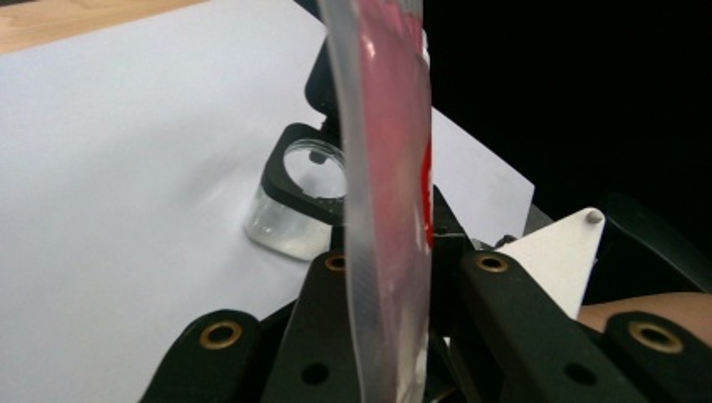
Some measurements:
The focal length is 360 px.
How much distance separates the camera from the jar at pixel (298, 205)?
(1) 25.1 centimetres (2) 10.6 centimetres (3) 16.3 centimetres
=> (1) 25.1 centimetres
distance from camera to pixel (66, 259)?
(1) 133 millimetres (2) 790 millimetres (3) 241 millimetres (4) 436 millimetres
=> (3) 241 millimetres
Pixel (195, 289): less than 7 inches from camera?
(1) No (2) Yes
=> (1) No
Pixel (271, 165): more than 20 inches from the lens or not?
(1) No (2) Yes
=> (1) No
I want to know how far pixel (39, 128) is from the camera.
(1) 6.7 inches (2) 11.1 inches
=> (2) 11.1 inches
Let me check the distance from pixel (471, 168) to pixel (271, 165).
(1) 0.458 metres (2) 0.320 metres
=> (2) 0.320 metres
